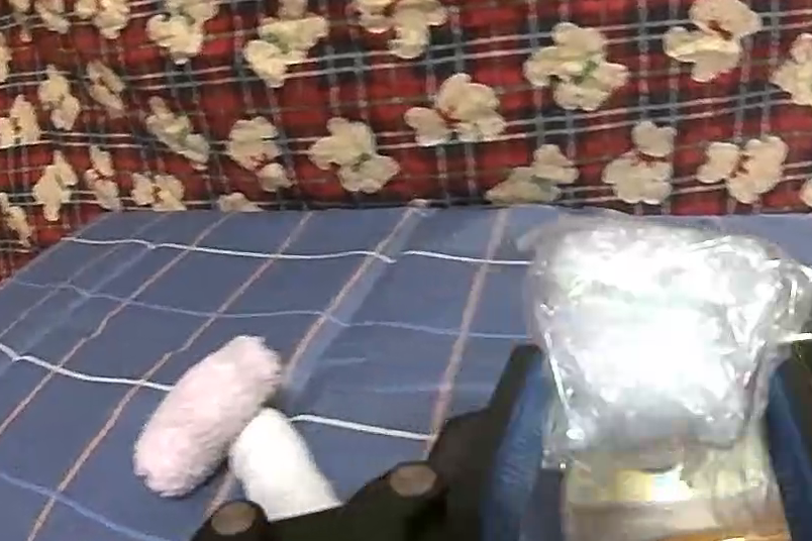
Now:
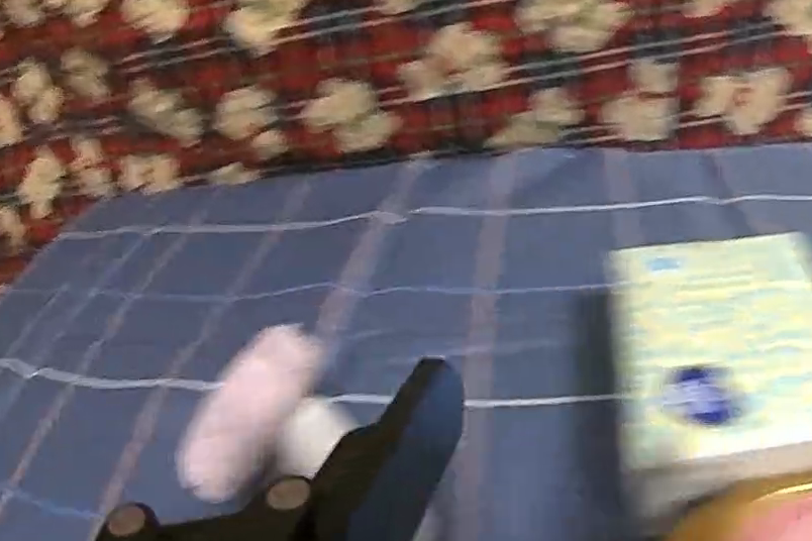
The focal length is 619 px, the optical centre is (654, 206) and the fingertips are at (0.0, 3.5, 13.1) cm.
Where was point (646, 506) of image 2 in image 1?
out of view
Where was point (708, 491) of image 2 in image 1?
[647, 540]
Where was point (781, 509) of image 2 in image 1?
out of view
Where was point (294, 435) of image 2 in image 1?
[249, 444]
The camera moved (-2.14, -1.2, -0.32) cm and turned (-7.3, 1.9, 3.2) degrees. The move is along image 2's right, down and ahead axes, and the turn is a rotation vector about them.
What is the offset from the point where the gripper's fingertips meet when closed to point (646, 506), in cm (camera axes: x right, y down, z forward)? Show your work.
In image 1: out of view, so can't triangulate
Estimated depth ≈ 19.3 cm
Right of the camera ≈ -0.3 cm
Down from the camera ≈ 10.2 cm
From the fingertips = (right, down, depth) - fingertips = (-0.3, 10.2, 19.3) - (0.0, 3.5, 13.1) = (-0.3, 6.7, 6.2) cm
Between the fingers? no
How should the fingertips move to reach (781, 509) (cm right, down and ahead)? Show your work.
In image 1: out of view, so can't triangulate
Estimated depth ≈ 16.1 cm
Right of the camera ≈ 3.7 cm
Down from the camera ≈ 8.8 cm
From the fingertips = (right, down, depth) - fingertips = (3.7, 8.8, 16.1) - (0.0, 3.5, 13.1) = (3.7, 5.3, 3.0) cm
Between the fingers? no
